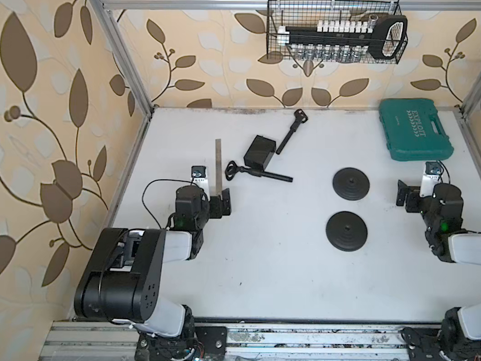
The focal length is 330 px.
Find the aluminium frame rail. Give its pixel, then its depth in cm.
(63, 345), 76.3 cm
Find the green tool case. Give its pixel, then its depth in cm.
(412, 129), 110.1 cm
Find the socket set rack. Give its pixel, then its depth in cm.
(385, 37), 85.6 cm
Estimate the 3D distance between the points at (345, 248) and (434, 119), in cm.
57.2
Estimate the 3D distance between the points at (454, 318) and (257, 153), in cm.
66.3
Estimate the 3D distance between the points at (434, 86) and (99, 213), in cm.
116.6
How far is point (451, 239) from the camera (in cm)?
67.5
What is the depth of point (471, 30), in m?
1.02
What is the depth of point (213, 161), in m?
1.08
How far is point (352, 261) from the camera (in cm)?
87.7
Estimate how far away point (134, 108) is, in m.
1.20
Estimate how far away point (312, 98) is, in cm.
123.0
